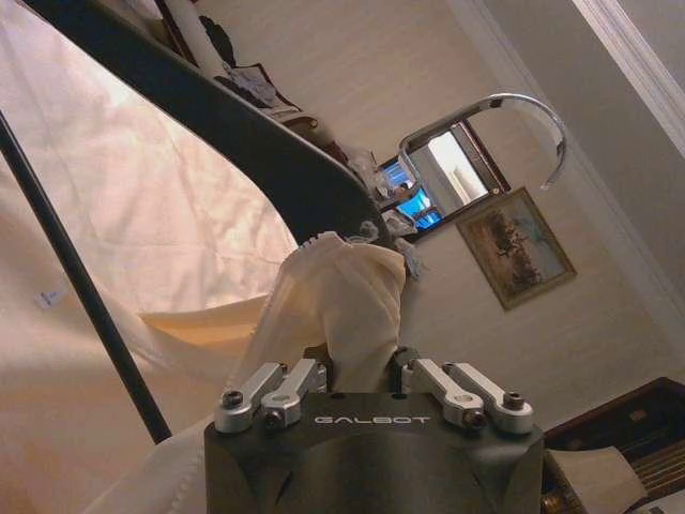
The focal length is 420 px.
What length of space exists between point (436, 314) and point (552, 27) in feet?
7.371

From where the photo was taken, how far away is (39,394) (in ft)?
1.090

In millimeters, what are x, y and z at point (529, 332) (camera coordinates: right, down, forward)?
(1551, 590, 3374)

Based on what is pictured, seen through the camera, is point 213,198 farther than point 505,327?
No

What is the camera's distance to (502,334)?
11.194 ft

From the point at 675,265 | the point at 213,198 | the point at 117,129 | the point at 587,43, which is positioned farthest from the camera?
the point at 675,265

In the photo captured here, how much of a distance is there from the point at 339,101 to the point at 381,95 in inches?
14.78

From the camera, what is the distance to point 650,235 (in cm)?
307.9

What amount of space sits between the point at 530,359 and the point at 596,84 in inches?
81.25

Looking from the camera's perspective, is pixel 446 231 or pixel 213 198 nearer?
pixel 213 198

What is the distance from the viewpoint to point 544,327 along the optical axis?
11.003 ft

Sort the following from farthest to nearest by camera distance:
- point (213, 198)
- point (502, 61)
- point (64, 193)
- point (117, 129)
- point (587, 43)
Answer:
point (502, 61)
point (587, 43)
point (213, 198)
point (117, 129)
point (64, 193)

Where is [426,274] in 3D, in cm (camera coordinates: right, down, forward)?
(75.2, 12.8, 355.0)

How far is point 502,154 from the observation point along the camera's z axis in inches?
136.54

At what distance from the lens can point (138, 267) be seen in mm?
545

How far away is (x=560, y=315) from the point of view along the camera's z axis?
3.335 m

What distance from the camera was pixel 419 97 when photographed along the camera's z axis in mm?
3619

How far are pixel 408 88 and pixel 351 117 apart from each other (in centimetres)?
54.8

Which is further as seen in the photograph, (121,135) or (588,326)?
(588,326)

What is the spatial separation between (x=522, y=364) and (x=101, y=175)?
3481 millimetres

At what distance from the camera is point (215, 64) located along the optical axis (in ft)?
10.686

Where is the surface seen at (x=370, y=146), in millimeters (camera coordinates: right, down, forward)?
(292, -997, 3683)

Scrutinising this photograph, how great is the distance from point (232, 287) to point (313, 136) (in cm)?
246.9
